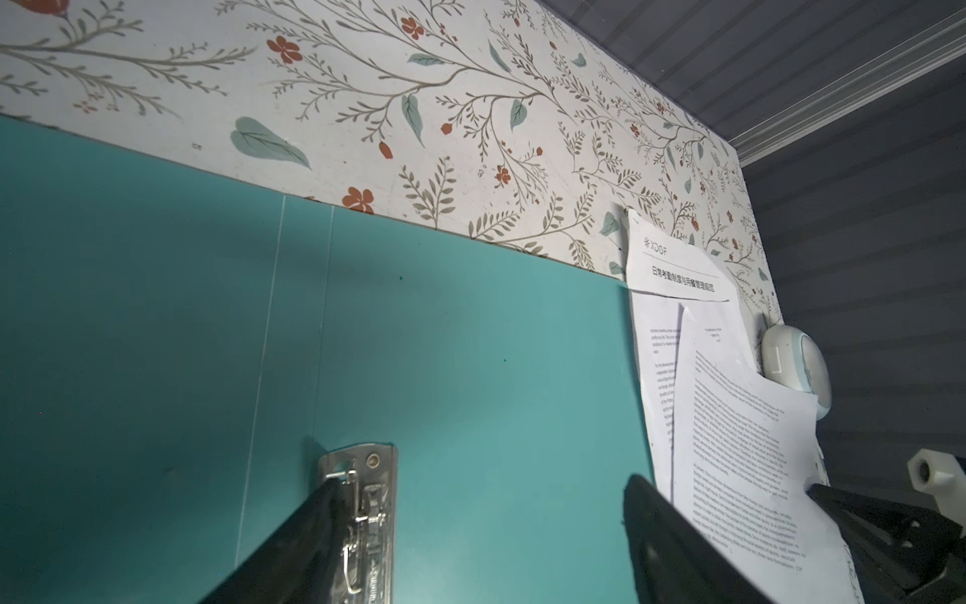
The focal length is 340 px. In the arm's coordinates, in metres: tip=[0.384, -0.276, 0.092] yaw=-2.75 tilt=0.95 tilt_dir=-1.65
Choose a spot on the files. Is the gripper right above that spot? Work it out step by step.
Files: at (732, 428)
Spot straight below the gripper: (391, 474)
Gap right in the image ≈ 0.345 m
Gap up in the image ≈ 0.019 m
Image right, in the arm's axes = (cos(yaw), sin(yaw)) = (cos(-2.75), sin(-2.75)) = (-0.924, -0.382)
Image up, in the arm's axes = (-sin(yaw), cos(yaw)) = (0.382, -0.924)
Move = gap right × image right + gap up × image up = 0.345 × (-0.924, -0.382) + 0.019 × (0.382, -0.924) = (-0.312, -0.149) m
New position = tip + move = (0.384, -0.276) + (-0.312, -0.149) = (0.072, -0.425) m
Length of the move = √((-0.312)² + (-0.149)²) = 0.346 m
Lined up (within 0.02 m)? 0.346 ≥ 0.02, so no
